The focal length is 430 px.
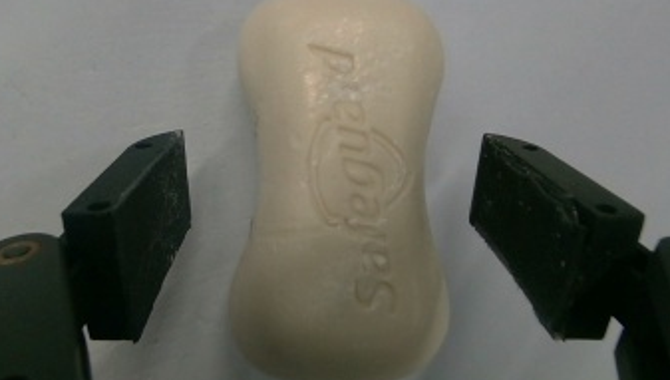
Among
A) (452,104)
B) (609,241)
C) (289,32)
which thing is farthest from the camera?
(452,104)

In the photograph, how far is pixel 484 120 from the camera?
13.6cm

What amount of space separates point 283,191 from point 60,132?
6.9 cm

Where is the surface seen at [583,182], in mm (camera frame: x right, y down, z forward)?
(46, -2, 83)

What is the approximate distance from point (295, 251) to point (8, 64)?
0.320 feet

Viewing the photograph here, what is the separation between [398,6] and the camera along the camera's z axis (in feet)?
0.340

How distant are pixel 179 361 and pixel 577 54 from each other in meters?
0.153

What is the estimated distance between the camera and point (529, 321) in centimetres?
13.3

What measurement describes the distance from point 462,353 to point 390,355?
1.72 inches

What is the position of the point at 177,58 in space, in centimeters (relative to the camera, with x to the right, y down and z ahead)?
(-4.6, -3.8, 12.0)

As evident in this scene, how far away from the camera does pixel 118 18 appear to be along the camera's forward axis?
4.64 inches

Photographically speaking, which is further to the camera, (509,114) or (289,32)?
(509,114)

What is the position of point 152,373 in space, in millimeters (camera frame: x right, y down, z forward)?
(-49, 49, 113)

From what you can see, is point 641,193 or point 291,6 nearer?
point 291,6

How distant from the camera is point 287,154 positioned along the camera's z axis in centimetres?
9.5

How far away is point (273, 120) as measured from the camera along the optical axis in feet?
0.318

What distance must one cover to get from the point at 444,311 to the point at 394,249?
0.022m

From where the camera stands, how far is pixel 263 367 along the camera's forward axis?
9.8cm

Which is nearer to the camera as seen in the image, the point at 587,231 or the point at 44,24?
the point at 587,231

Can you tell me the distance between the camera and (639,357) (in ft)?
0.231

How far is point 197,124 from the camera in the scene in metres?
0.120

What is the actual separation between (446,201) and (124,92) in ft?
0.325

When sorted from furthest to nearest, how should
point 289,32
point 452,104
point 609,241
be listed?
point 452,104 > point 289,32 > point 609,241
